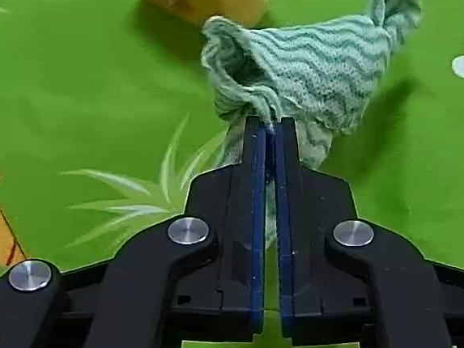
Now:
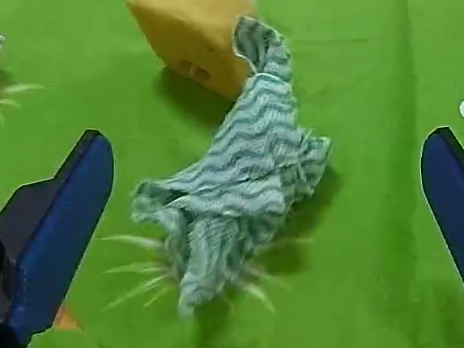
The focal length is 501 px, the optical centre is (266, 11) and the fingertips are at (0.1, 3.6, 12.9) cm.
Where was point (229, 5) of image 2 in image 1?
out of view
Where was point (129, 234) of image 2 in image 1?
[97, 168]
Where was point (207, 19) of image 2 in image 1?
out of view
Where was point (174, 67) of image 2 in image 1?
out of view
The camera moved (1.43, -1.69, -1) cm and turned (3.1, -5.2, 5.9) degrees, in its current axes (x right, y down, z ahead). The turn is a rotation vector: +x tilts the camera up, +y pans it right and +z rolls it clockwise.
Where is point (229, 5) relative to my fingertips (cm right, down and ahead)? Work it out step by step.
In image 1: out of view, so can't triangulate
Depth ≈ 19.9 cm
Right of the camera = (x - centre x) · depth / focal length = (229 - 266) · 19.9 / 501 = -1.5 cm
Down from the camera = (y - centre y) · depth / focal length = (5 - 11) · 19.9 / 501 = -0.2 cm
From the fingertips = (right, down, depth) - fingertips = (-1.5, -0.2, 19.9) - (0.1, 3.6, 12.9) = (-1.6, -3.8, 7.0) cm
Between the fingers? no
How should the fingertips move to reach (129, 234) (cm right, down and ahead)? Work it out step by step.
In image 1: (97, 168)
Lens distortion: too large to triangulate
Depth ≈ 18.0 cm
Right of the camera ≈ -5.5 cm
Down from the camera ≈ 8.9 cm
From the fingertips = (right, down, depth) - fingertips = (-5.5, 8.9, 18.0) - (0.1, 3.6, 12.9) = (-5.6, 5.3, 5.1) cm
Between the fingers? no
